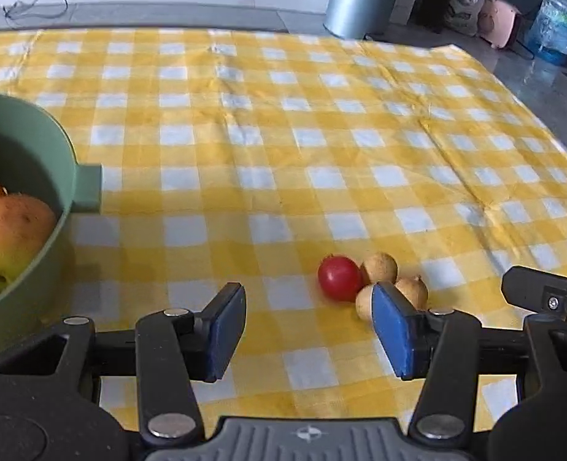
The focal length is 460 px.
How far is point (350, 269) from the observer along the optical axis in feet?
0.991

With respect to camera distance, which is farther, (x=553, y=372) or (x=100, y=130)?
(x=100, y=130)

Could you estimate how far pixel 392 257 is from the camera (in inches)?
13.62

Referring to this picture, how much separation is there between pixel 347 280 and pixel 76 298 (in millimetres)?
176

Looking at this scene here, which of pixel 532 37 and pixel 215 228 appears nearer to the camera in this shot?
pixel 215 228

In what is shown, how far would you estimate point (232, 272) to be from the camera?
1.011 feet

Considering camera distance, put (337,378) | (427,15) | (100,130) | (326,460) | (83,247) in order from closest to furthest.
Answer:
1. (326,460)
2. (337,378)
3. (83,247)
4. (100,130)
5. (427,15)

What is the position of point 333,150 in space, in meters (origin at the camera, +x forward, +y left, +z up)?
(0.426, -0.047, 0.075)

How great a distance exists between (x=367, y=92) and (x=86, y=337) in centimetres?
48.2

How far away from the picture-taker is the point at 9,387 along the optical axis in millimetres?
66

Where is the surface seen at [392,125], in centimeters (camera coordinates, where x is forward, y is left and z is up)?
(47.4, -11.7, 11.2)

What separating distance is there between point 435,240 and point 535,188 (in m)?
0.183

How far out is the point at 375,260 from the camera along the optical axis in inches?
12.18

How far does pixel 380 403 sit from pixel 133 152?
273 millimetres

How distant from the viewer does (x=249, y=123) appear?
42.8 cm

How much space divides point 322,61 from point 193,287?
1.221 feet

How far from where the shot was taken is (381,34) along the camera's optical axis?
1645mm

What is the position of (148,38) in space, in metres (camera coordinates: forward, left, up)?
(0.508, 0.167, 0.229)

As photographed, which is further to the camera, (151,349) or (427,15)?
(427,15)

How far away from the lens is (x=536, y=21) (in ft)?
6.784

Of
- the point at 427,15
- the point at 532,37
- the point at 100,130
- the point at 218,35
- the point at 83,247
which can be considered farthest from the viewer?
the point at 532,37

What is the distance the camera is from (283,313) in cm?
29.4

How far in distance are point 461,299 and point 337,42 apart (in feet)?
1.383
